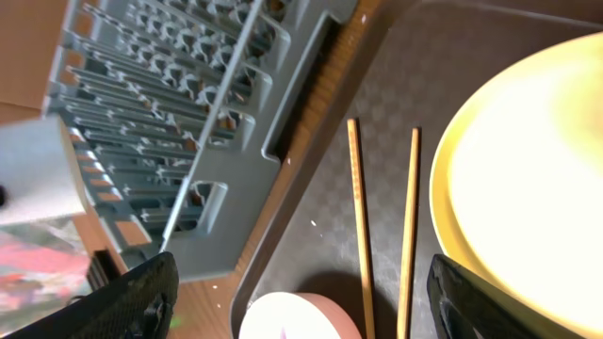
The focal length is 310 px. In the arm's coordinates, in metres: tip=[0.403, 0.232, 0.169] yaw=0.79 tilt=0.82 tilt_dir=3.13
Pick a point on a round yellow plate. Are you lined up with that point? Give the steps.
Round yellow plate: pixel (515, 189)
Going straight down, the gripper lands at: (434, 237)
Offset right in the image ≈ 0.055 m
Offset up in the image ≈ 0.034 m
Image right, in the arm's axes = (cos(yaw), sin(yaw)) = (cos(0.79), sin(0.79)) = (0.704, 0.710)
Image up, in the arm's axes = (-sin(yaw), cos(yaw)) = (-0.710, 0.704)
Move = offset right × image right + offset up × image up = 0.055 × (0.704, 0.710) + 0.034 × (-0.710, 0.704) = (0.015, 0.063) m
Goal = tip + move = (0.403, 0.232) + (0.015, 0.063) = (0.418, 0.295) m
Distance to move = √(0.015² + 0.063²) = 0.065 m
Lined up (within 0.02 m)? 0.065 ≥ 0.02, so no
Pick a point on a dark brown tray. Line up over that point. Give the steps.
Dark brown tray: pixel (455, 40)
Going straight down, the gripper lands at: (434, 237)
Offset right in the image ≈ 0.024 m
Offset up in the image ≈ 0.152 m
Image right, in the arm's axes = (cos(yaw), sin(yaw)) = (cos(0.79), sin(0.79)) = (0.704, 0.710)
Image up, in the arm's axes = (-sin(yaw), cos(yaw)) = (-0.710, 0.704)
Move = offset right × image right + offset up × image up = 0.024 × (0.704, 0.710) + 0.152 × (-0.710, 0.704) = (-0.091, 0.124) m
Goal = tip + move = (0.403, 0.232) + (-0.091, 0.124) = (0.312, 0.356) m
Distance to move = √((-0.091)² + 0.124²) = 0.154 m
Lined up before moving (within 0.02 m)? 0.154 ≥ 0.02, so no
